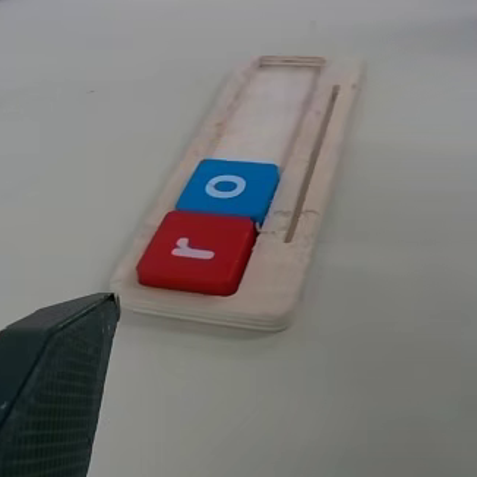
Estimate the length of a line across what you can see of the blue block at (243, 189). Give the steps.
Real span ~ 3.4 cm
Edge pixels: (189, 180), (273, 195)
Span in the image = sqrt((273 - 189)**2 + (195 - 180)**2) = 85 px
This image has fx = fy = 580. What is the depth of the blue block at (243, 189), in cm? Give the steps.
Depth = focal length * real span / span in the image = 580 * 3.4 / 85 = 23.2 cm
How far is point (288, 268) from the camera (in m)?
0.197
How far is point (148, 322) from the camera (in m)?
0.193
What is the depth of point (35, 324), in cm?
7.8
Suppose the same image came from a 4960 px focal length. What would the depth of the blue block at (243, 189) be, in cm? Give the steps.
Depth = focal length * real span / span in the image = 4960 * 3.4 / 85 = 198.4 cm
